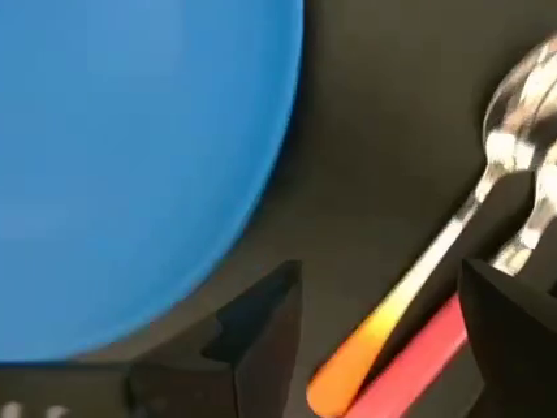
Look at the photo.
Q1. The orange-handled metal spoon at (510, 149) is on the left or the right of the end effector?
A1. Right.

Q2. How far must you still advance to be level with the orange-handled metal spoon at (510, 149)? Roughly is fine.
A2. 4 cm forward.

